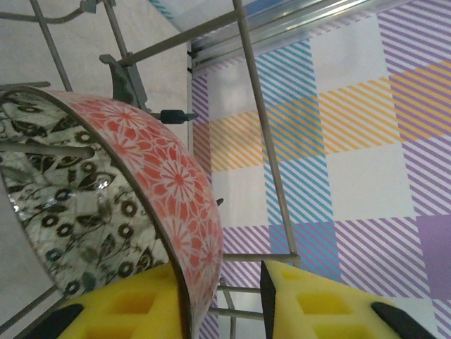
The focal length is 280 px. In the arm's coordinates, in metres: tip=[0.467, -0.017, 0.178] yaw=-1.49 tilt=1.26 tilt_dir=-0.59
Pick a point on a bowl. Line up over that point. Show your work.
Bowl: pixel (162, 183)
Where the gripper would land: (53, 278)
Offset right in the image ~ -0.034 m, after correcting for the viewing angle (in raw pixels, the point is right of the landing spot)
Offset up in the image ~ 0.022 m
Image right, in the arm's axes = (cos(yaw), sin(yaw)) = (cos(-1.49), sin(-1.49)) = (0.081, -0.997)
Image up, in the arm's axes = (-sin(yaw), cos(yaw)) = (0.997, 0.081)
Move = offset right * image right + offset up * image up = -0.034 * (0.081, -0.997) + 0.022 * (0.997, 0.081) = (0.019, 0.036) m
Goal = tip + move = (0.467, -0.017) + (0.019, 0.036) = (0.486, 0.019) m
Length of the move = sqrt(0.019**2 + 0.036**2) = 0.041 m
Lined up already (within 0.02 m)? 0.041 >= 0.02, so no
